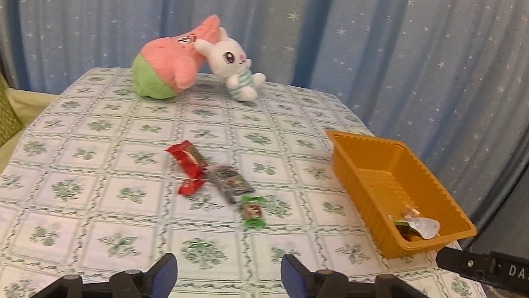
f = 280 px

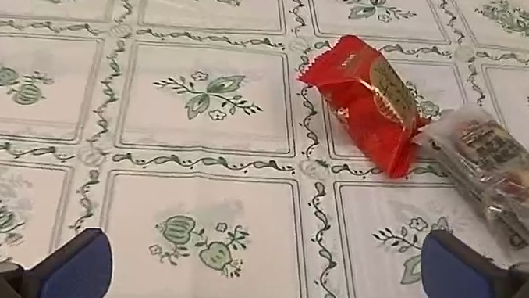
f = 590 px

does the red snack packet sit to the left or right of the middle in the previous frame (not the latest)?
left
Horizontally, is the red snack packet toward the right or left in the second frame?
right
